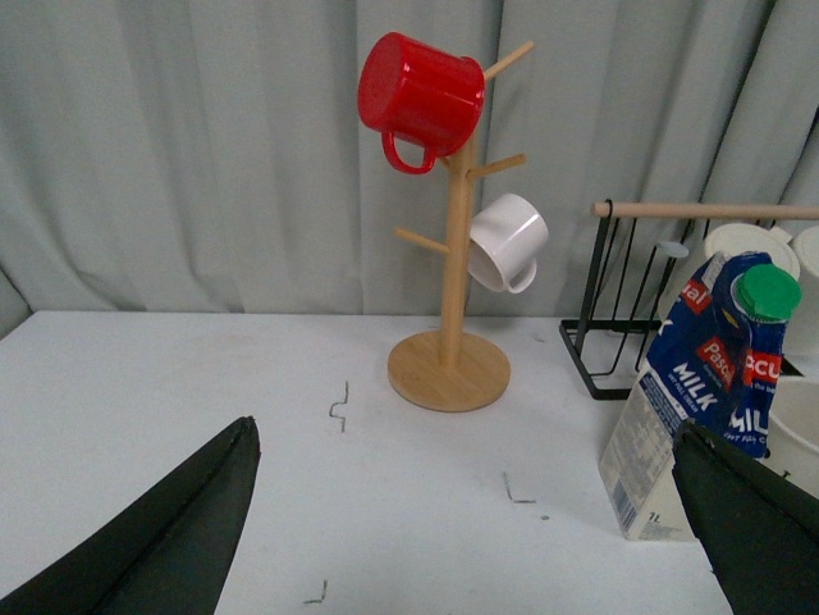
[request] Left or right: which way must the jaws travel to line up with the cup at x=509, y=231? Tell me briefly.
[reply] To center on the cup at x=509, y=231, the arm must translate right.
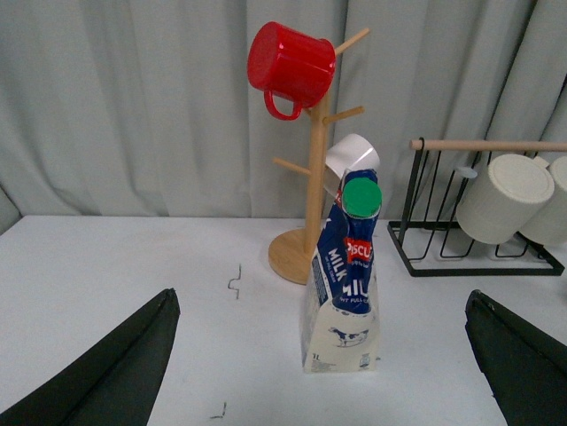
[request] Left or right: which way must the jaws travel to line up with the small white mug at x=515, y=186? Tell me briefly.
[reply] To center on the small white mug at x=515, y=186, the arm must translate right.
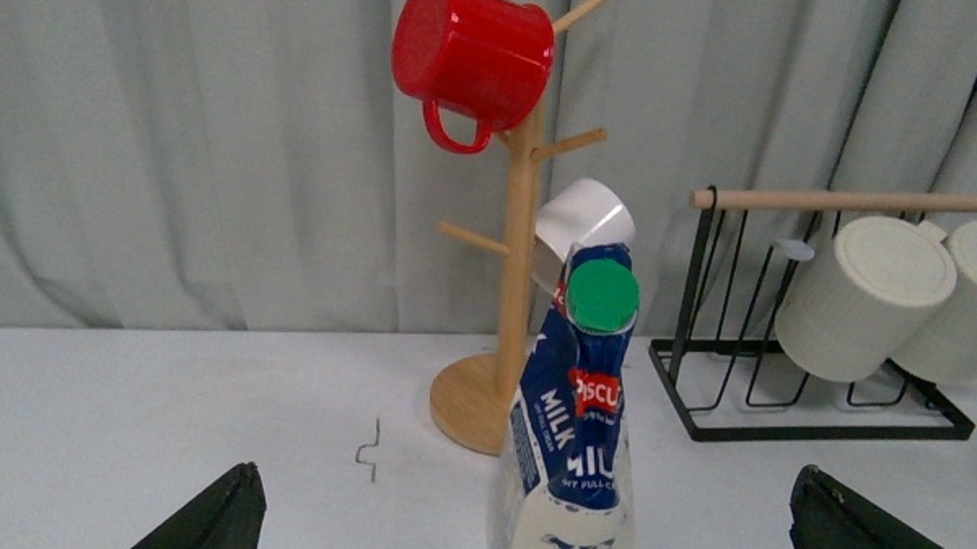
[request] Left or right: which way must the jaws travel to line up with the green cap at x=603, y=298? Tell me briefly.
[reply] To center on the green cap at x=603, y=298, the arm must translate right.
